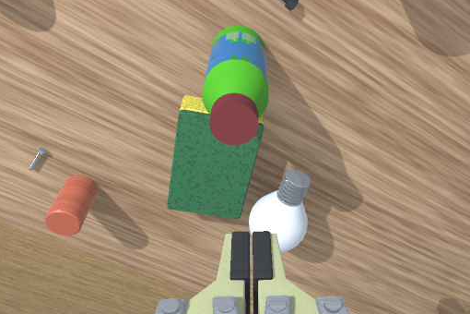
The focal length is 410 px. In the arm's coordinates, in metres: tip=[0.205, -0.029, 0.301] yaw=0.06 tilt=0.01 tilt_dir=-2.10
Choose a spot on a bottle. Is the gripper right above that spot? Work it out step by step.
Bottle: at (236, 85)
Going straight down, the gripper lands at: (250, 27)
Gap right in the image ≈ -0.008 m
Gap up in the image ≈ -0.005 m
Image right, in the arm's axes = (cos(yaw), sin(yaw)) = (cos(0.06), sin(0.06)) = (0.998, 0.060)
Image up, in the arm's axes = (-sin(yaw), cos(yaw)) = (-0.060, 0.998)
Move = gap right × image right + gap up × image up = -0.008 × (0.998, 0.060) + (-0.005) × (-0.060, 0.998) = (-0.008, -0.005) m
Goal = tip + move = (0.205, -0.029) + (-0.008, -0.005) = (0.197, -0.034) m
Distance to move = √((-0.008)² + (-0.005)²) = 0.009 m
Lined up (within 0.02 m)? 0.009 < 0.02, so yes
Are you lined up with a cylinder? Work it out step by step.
Cylinder: at (71, 205)
Going straight down, the gripper lands at: (250, 27)
Gap right in the image ≈ -0.165 m
Gap up in the image ≈ -0.152 m
Image right, in the arm's axes = (cos(yaw), sin(yaw)) = (cos(0.06), sin(0.06)) = (0.998, 0.060)
Image up, in the arm's axes = (-sin(yaw), cos(yaw)) = (-0.060, 0.998)
Move = gap right × image right + gap up × image up = -0.165 × (0.998, 0.060) + (-0.152) × (-0.060, 0.998) = (-0.156, -0.162) m
Goal = tip + move = (0.205, -0.029) + (-0.156, -0.162) = (0.049, -0.191) m
Distance to move = √((-0.156)² + (-0.162)²) = 0.225 m
Lined up (within 0.02 m)? 0.225 ≥ 0.02, so no
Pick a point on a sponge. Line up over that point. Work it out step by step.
Sponge: at (209, 165)
Going straight down, the gripper lands at: (250, 27)
Gap right in the image ≈ -0.037 m
Gap up in the image ≈ -0.116 m
Image right, in the arm's axes = (cos(yaw), sin(yaw)) = (cos(0.06), sin(0.06)) = (0.998, 0.060)
Image up, in the arm's axes = (-sin(yaw), cos(yaw)) = (-0.060, 0.998)
Move = gap right × image right + gap up × image up = -0.037 × (0.998, 0.060) + (-0.116) × (-0.060, 0.998) = (-0.030, -0.118) m
Goal = tip + move = (0.205, -0.029) + (-0.030, -0.118) = (0.175, -0.147) m
Distance to move = √((-0.030)² + (-0.118)²) = 0.122 m
Lined up to begin with (within 0.02 m)? 0.122 ≥ 0.02, so no
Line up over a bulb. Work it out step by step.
Bulb: at (283, 211)
Going straight down, the gripper lands at: (250, 27)
Gap right in the image ≈ 0.031 m
Gap up in the image ≈ -0.159 m
Image right, in the arm's axes = (cos(yaw), sin(yaw)) = (cos(0.06), sin(0.06)) = (0.998, 0.060)
Image up, in the arm's axes = (-sin(yaw), cos(yaw)) = (-0.060, 0.998)
Move = gap right × image right + gap up × image up = 0.031 × (0.998, 0.060) + (-0.159) × (-0.060, 0.998) = (0.040, -0.157) m
Goal = tip + move = (0.205, -0.029) + (0.040, -0.157) = (0.245, -0.186) m
Distance to move = √(0.040² + (-0.157)²) = 0.162 m
Lined up to begin with (within 0.02 m)? 0.162 ≥ 0.02, so no
